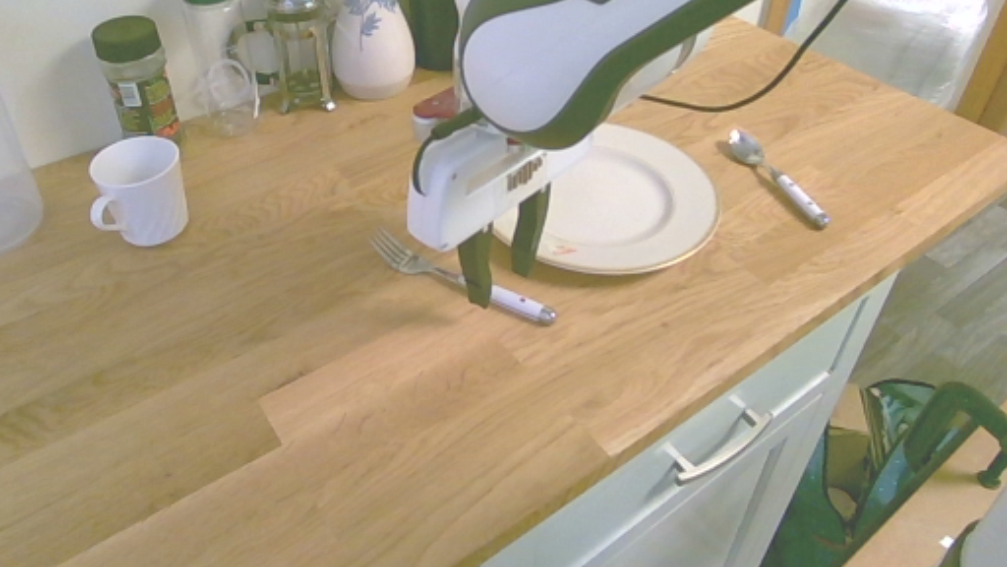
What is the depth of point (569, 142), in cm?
42.0
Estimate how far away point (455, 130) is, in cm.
54.1
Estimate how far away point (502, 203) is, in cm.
59.7
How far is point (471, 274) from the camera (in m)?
0.638
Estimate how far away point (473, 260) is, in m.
0.623
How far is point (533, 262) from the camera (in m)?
0.688
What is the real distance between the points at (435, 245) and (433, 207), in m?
0.031
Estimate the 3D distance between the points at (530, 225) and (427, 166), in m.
0.167
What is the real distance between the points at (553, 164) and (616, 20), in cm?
27.4
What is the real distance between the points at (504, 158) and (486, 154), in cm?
2.9
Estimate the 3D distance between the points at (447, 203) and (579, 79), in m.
0.182
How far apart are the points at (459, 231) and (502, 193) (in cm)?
5.0
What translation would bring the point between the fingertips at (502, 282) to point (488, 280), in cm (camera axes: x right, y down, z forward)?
-1.5, -0.7, -4.1
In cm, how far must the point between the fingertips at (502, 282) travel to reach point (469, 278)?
4.9
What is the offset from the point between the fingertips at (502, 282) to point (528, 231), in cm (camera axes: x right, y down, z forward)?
2.2, -4.6, -0.7
